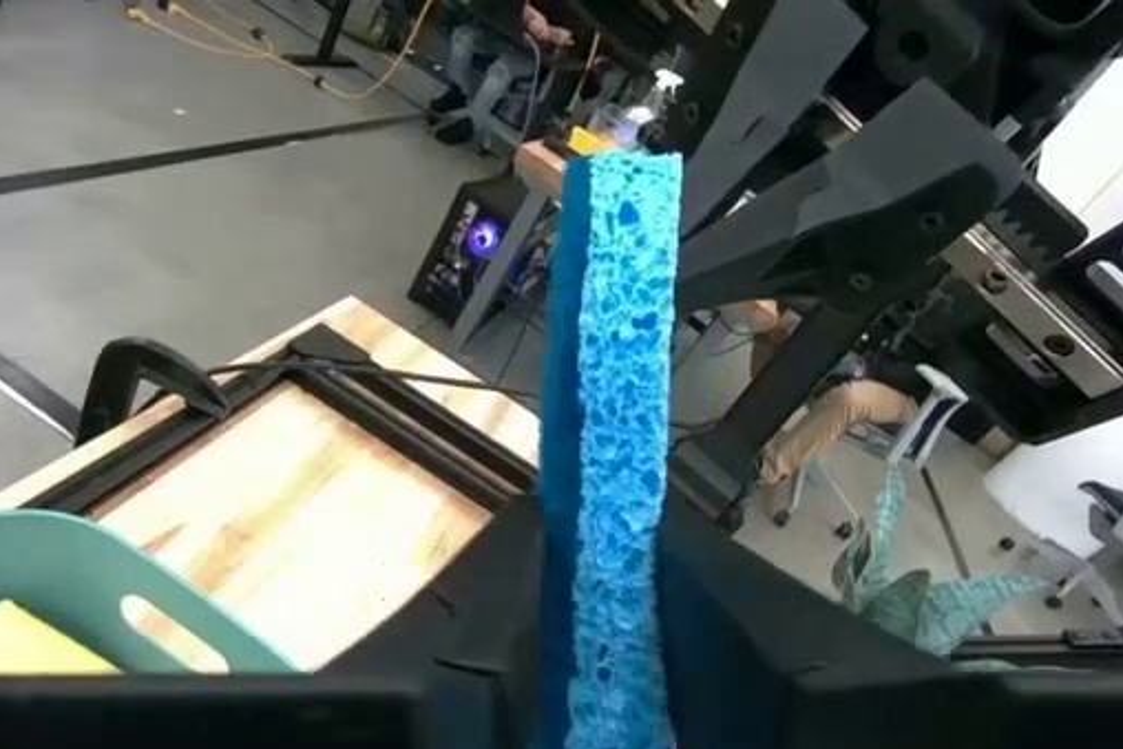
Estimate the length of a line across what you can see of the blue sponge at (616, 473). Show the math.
Actual size: about 1.6 cm
Edge pixels: (543, 473), (665, 474)
Size in pixels = sqrt((665 - 543)^2 + (474 - 473)^2) = 122 px
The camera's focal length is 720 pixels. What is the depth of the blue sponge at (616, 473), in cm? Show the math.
Depth = focal length * actual size / size in pixels = 720 * 1.6 / 122 = 9.4 cm
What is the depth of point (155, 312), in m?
2.03
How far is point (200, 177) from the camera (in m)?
2.75
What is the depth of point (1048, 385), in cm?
18.2
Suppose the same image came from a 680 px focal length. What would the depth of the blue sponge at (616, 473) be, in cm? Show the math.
Depth = focal length * actual size / size in pixels = 680 * 1.6 / 122 = 8.9 cm
